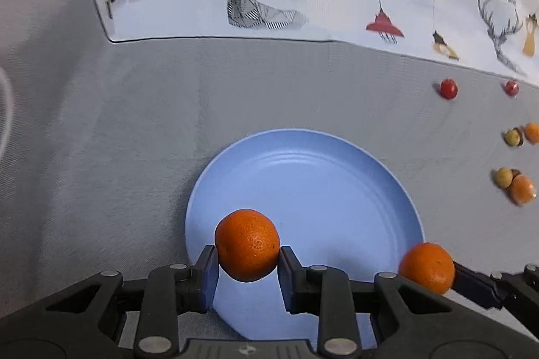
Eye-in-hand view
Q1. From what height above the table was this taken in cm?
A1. 23.0

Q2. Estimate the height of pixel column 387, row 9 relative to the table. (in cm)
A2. 3.3

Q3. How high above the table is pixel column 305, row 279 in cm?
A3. 12.6

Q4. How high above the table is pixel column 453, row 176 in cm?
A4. 0.0

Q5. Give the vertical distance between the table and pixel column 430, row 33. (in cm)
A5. 1.7

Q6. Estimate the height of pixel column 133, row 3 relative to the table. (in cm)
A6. 2.3

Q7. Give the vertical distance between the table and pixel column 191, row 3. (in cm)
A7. 1.5

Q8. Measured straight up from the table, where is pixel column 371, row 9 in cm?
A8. 2.8

